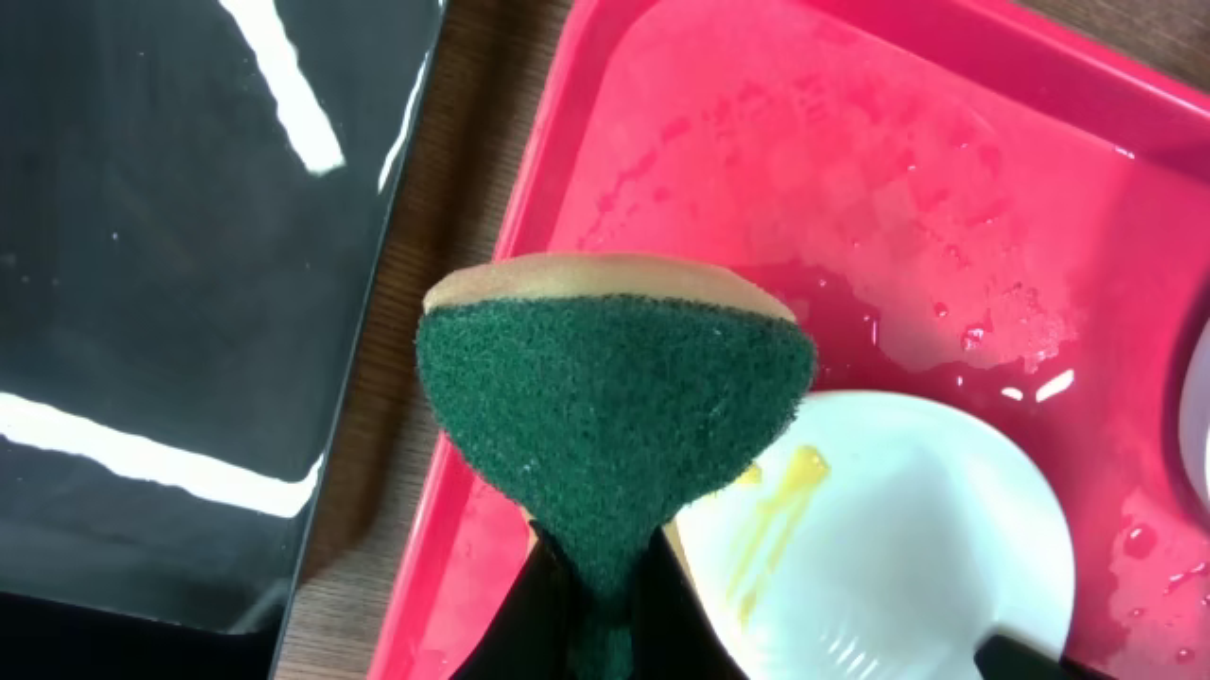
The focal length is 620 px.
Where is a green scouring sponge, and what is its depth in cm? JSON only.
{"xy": [615, 416], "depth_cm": 7.5}
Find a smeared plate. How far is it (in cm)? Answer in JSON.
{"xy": [889, 548], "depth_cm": 20.3}
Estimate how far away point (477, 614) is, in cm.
20.4
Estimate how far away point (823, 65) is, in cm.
16.6
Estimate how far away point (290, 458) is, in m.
0.181
